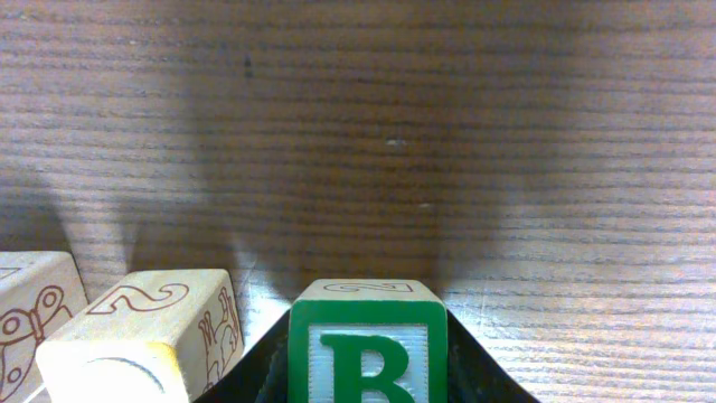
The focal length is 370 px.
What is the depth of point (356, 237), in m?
0.095
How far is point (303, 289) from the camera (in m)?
0.100
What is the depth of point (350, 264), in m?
0.098
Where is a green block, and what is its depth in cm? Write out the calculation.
Position in the image: (369, 324)
Edge pixels: (289, 341), (446, 341)
Apparent size = 446 - 289 = 157 px
Physical size ≈ 3.0 cm
Depth = focal length × physical size / apparent size = 370 × 3.0 / 157 = 7.1 cm
